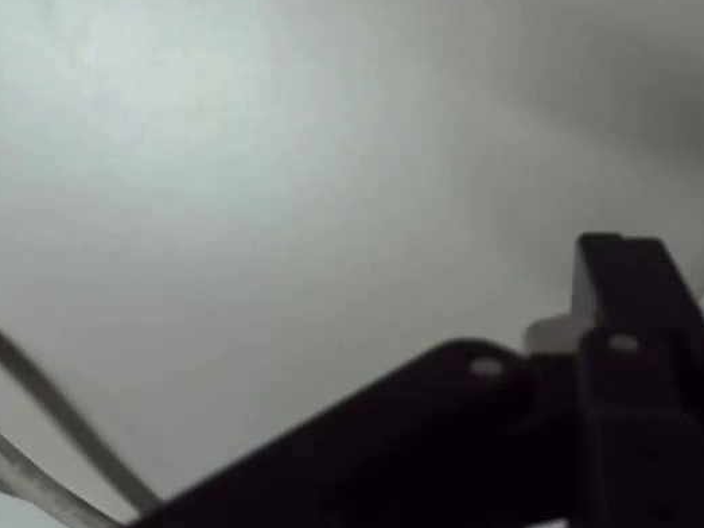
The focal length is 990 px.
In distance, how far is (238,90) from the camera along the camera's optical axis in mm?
280

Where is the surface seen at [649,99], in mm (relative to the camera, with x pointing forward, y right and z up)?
(265, 83, 46)

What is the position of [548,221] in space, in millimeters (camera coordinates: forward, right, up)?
(280, 57, 12)

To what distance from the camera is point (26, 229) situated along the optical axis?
300mm

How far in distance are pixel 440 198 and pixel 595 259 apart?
128 mm

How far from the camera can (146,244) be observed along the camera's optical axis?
29.7 cm

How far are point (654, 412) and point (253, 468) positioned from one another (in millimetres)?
42

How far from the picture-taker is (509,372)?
12.0 centimetres

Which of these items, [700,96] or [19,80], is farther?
[19,80]

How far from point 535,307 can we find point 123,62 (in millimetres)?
137

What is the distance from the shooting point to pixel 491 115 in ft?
0.90

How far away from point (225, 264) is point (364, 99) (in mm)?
64

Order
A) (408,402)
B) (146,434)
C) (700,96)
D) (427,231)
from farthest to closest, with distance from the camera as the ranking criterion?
(146,434)
(427,231)
(700,96)
(408,402)

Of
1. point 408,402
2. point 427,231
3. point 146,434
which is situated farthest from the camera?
point 146,434

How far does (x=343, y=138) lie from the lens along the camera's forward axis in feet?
0.92

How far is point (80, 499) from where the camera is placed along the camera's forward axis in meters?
0.31

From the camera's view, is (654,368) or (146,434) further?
(146,434)

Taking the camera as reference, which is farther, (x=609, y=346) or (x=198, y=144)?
(x=198, y=144)

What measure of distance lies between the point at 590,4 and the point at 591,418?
0.18 metres

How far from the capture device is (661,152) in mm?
269

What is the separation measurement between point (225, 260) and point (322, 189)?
0.119 ft

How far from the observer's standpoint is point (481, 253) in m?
0.28

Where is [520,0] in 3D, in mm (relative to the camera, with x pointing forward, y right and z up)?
(263, 46, 72)
